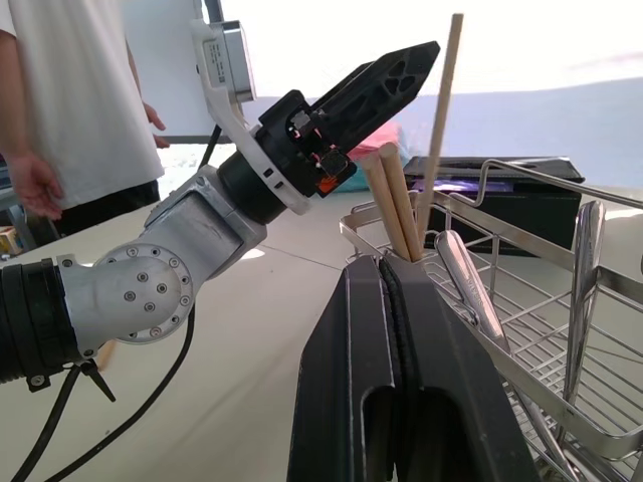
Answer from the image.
sensor-to-person located at 69,100 distance: 93.7 centimeters.
depth at the thick wooden-handled utensil located at 391,201: 18.5 centimeters.
spatial distance pixel 284,253 to pixel 209,221: 31.8 centimeters.
